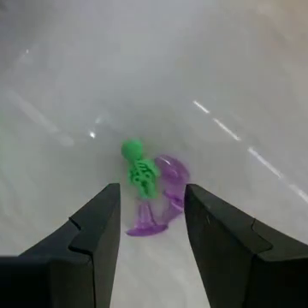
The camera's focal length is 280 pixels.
**Question:** Compute the distance between the fingertips and the green trinket at 140,169.
**Answer:** 4.7 cm

